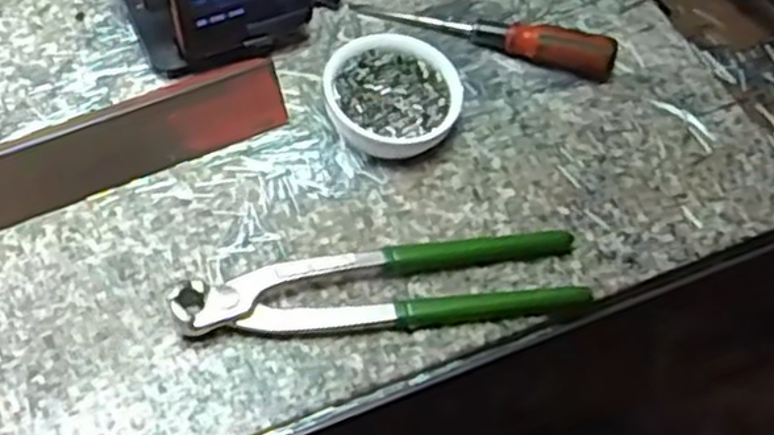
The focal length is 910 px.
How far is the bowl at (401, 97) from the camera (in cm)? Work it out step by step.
Edges: (323, 96), (464, 96)
Real size across the line of sight ≈ 7.6 cm
Apparent size = 464 − 323 = 141 px
Distance from the camera = focal length × real size / apparent size = 910 × 7.6 / 141 = 49.0 cm
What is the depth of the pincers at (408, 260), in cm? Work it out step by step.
Edges: (177, 327), (587, 290)
Real size across the line of sight ≈ 19.7 cm
Apparent size = √((587 − 177)² + (327 − 290)²) = 412 px
Distance from the camera = focal length × real size / apparent size = 910 × 19.7 / 412 = 43.5 cm
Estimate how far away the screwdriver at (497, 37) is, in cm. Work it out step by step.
Edges: (351, 5), (613, 70)
Real size across the line of sight ≈ 15.6 cm
Apparent size = √((613 − 351)² + (70 − 5)²) = 270 px
Distance from the camera = focal length × real size / apparent size = 910 × 15.6 / 270 = 52.6 cm
